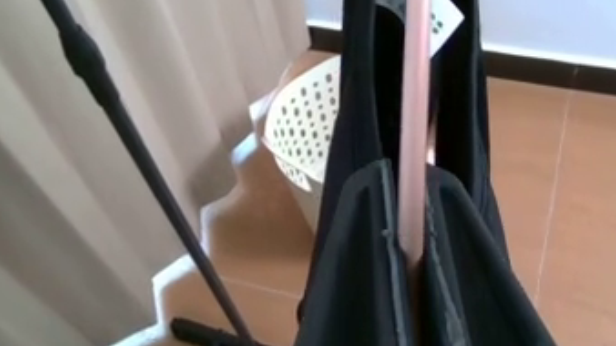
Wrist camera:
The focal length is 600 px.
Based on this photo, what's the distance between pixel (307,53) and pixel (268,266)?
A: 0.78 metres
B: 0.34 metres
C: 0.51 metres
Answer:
A: 0.78 metres
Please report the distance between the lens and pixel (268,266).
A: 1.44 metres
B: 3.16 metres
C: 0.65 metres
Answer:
A: 1.44 metres
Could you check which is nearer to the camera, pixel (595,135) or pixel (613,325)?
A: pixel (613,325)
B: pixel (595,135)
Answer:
A: pixel (613,325)
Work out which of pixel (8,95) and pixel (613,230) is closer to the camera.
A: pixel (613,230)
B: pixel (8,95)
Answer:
B: pixel (8,95)
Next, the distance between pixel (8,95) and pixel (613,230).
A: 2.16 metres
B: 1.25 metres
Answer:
B: 1.25 metres
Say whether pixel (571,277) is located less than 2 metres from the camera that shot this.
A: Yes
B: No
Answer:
A: Yes
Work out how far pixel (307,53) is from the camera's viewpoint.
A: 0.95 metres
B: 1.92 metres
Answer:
B: 1.92 metres
